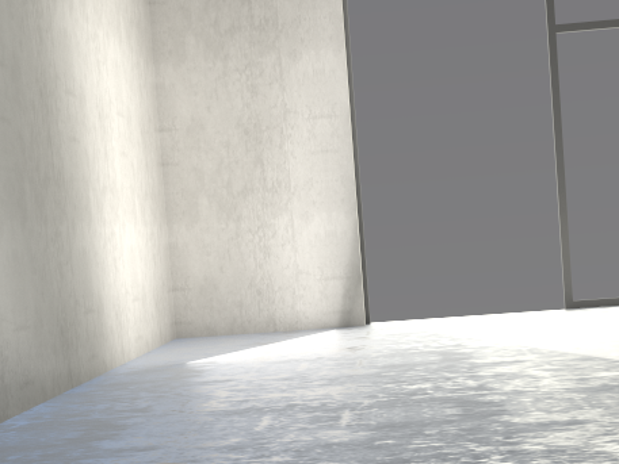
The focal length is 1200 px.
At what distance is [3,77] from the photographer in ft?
14.9

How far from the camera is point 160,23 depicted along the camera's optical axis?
755 cm

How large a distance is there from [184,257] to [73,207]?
217 centimetres

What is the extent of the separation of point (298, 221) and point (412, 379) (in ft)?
9.93

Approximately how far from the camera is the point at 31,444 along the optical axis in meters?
3.64

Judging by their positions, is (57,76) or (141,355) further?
(141,355)

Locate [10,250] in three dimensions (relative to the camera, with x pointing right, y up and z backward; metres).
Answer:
(-1.11, -0.07, -4.45)

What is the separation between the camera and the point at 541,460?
282cm

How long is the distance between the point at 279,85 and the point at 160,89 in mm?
746

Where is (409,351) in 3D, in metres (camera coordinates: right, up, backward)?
(0.47, -0.56, -5.66)

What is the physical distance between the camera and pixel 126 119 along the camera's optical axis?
6.65 m

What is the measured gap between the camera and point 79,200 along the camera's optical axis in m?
5.50

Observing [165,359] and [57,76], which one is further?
[165,359]

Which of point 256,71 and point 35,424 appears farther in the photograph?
point 256,71

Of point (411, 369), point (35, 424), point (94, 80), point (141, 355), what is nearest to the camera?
point (35, 424)

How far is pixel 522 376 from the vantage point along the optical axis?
4.40 meters

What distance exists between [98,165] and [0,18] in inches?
55.7

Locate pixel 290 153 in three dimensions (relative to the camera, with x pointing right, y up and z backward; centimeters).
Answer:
(-12, 48, -749)

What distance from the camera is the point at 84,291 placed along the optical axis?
5.45m

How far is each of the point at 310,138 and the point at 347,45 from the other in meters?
0.64

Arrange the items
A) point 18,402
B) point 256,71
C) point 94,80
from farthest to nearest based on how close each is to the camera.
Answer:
1. point 256,71
2. point 94,80
3. point 18,402

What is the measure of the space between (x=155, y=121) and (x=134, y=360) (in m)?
1.83

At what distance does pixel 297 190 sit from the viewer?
295 inches
